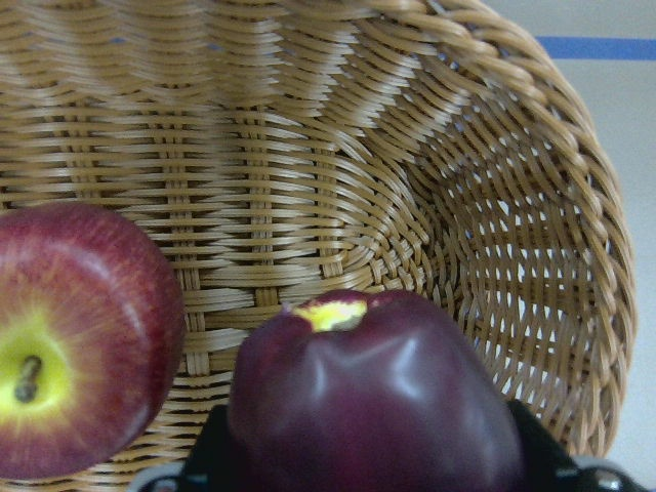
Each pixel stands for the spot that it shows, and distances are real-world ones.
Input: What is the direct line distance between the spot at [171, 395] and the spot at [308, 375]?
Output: 106 millimeters
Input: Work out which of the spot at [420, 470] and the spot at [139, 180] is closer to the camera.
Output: the spot at [420, 470]
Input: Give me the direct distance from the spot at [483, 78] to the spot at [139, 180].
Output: 129 millimeters
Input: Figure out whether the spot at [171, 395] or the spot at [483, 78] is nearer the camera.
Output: the spot at [483, 78]
